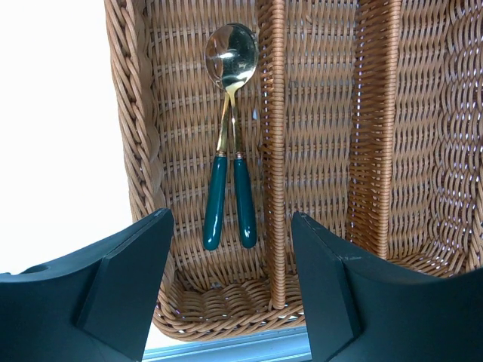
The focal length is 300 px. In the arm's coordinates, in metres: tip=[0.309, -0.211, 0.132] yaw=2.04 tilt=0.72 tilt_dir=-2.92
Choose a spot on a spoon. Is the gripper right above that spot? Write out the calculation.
Spoon: pixel (232, 47)
Going straight down, the gripper lands at: (208, 179)
Error right in the picture ≈ 0.017 m
Error up in the picture ≈ 0.101 m
Picture right, in the arm's axes = (cos(yaw), sin(yaw)) = (cos(2.04), sin(2.04)) = (-0.452, 0.892)
Picture up, in the arm's axes = (-sin(yaw), cos(yaw)) = (-0.892, -0.452)
Move = error right * picture right + error up * picture up = 0.017 * (-0.452, 0.892) + 0.101 * (-0.892, -0.452) = (-0.098, -0.030) m
Target = tip + move = (0.309, -0.211) + (-0.098, -0.030) = (0.211, -0.241) m
Length of the move = sqrt((-0.098)^2 + (-0.030)^2) = 0.102 m
Lined up (within 0.02 m)? 0.102 >= 0.02, so no
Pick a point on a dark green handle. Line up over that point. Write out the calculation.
Dark green handle: pixel (247, 222)
Going straight down, the gripper lands at: (208, 179)
Error right in the picture ≈ 0.034 m
Error up in the picture ≈ -0.037 m
Picture right, in the arm's axes = (cos(yaw), sin(yaw)) = (cos(2.04), sin(2.04)) = (-0.452, 0.892)
Picture up, in the arm's axes = (-sin(yaw), cos(yaw)) = (-0.892, -0.452)
Move = error right * picture right + error up * picture up = 0.034 * (-0.452, 0.892) + (-0.037) * (-0.892, -0.452) = (0.018, 0.047) m
Target = tip + move = (0.309, -0.211) + (0.018, 0.047) = (0.327, -0.164) m
Length of the move = sqrt(0.018^2 + 0.047^2) = 0.050 m
Lined up before moving (within 0.02 m)? 0.050 >= 0.02, so no
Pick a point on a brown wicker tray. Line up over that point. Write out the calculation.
Brown wicker tray: pixel (361, 105)
Going straight down, the gripper lands at: (208, 179)
Error right in the picture ≈ 0.132 m
Error up in the picture ≈ 0.064 m
Picture right, in the arm's axes = (cos(yaw), sin(yaw)) = (cos(2.04), sin(2.04)) = (-0.452, 0.892)
Picture up, in the arm's axes = (-sin(yaw), cos(yaw)) = (-0.892, -0.452)
Move = error right * picture right + error up * picture up = 0.132 * (-0.452, 0.892) + 0.064 * (-0.892, -0.452) = (-0.117, 0.089) m
Target = tip + move = (0.309, -0.211) + (-0.117, 0.089) = (0.192, -0.122) m
Length of the move = sqrt((-0.117)^2 + 0.089^2) = 0.147 m
Lined up before moving (within 0.02 m)? 0.147 >= 0.02, so no
